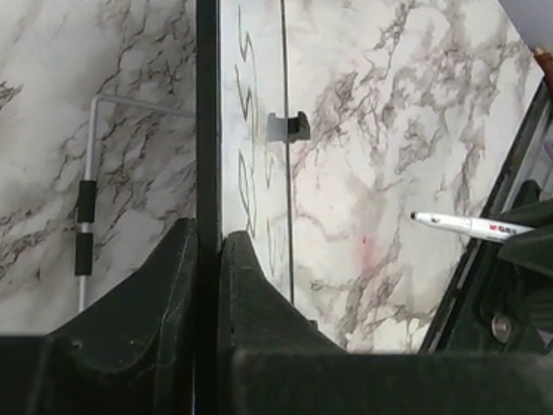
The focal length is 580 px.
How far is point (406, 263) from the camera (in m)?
0.523
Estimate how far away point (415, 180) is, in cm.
55.5
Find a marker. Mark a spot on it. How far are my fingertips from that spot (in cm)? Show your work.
Where the fingertips would meet: at (207, 245), depth ≈ 14.9 cm
Marker: at (487, 230), depth ≈ 29.0 cm
Ahead = object depth - fingertip depth = 29.0 - 14.9 = 14.1 cm
Right of the fingertips ≈ 13.4 cm
Down from the fingertips ≈ 1.1 cm
Distance = √(ahead² + right² + down²) = √(14.1² + 13.4² + 1.1²) = 19.5 cm
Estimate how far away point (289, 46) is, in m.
0.495
